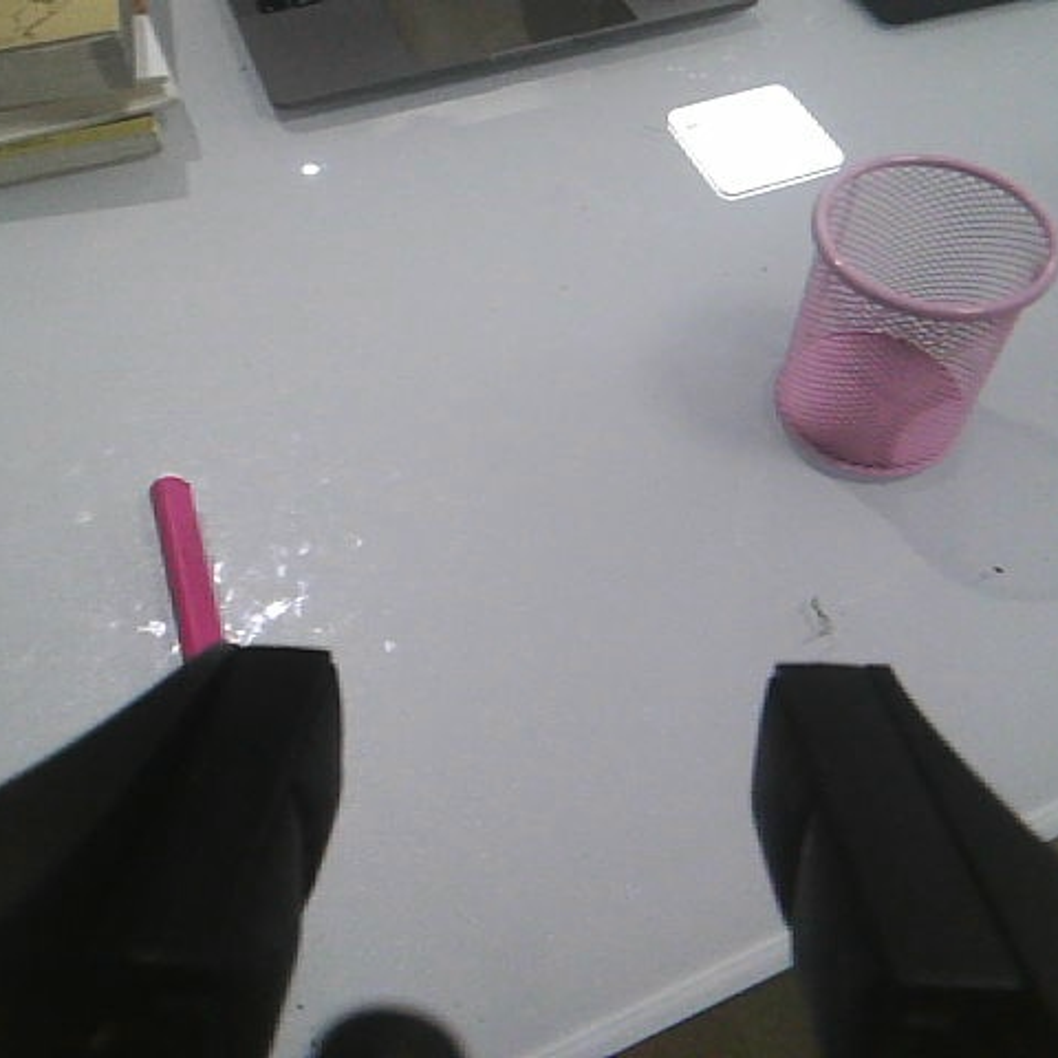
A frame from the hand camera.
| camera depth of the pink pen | 40.7cm |
